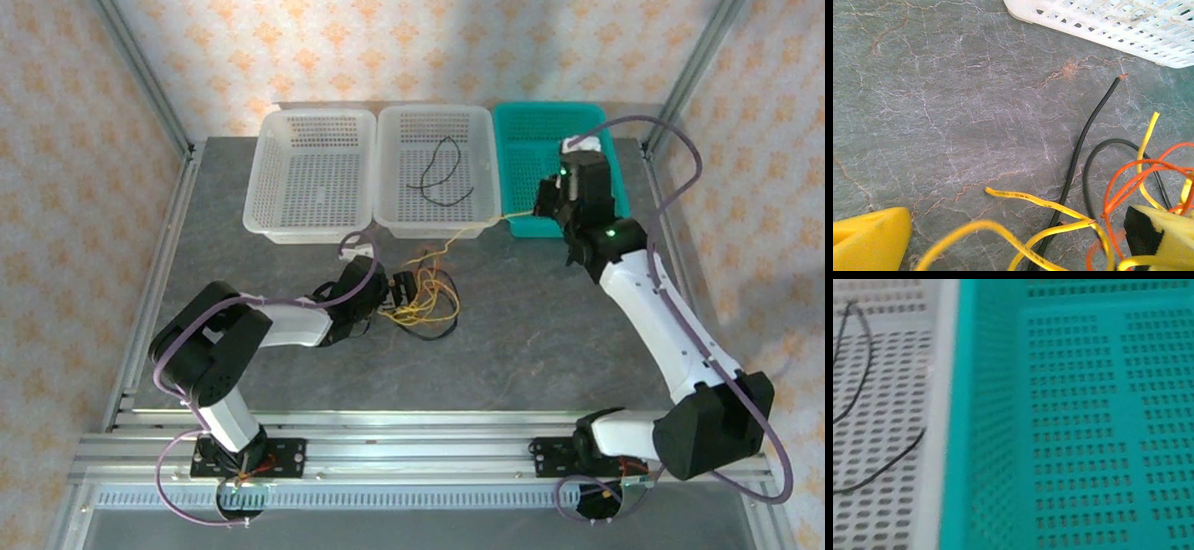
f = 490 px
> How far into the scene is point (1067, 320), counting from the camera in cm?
49.0 centimeters
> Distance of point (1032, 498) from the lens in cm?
38.6 centimeters
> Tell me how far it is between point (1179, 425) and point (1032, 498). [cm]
14.3 centimeters
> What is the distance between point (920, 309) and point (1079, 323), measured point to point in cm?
15.8 centimeters
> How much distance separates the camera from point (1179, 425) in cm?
41.3 centimeters
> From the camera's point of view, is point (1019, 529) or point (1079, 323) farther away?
Point (1079, 323)
